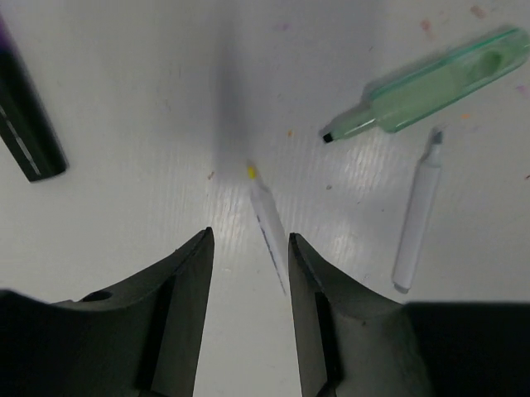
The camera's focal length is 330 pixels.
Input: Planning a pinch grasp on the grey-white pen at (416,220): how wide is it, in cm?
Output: 1.5
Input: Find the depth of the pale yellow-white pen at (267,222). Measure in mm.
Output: 218
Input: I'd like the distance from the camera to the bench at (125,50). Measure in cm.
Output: 18.0
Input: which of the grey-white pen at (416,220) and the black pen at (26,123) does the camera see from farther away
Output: grey-white pen
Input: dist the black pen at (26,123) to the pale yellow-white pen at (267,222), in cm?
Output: 15.5
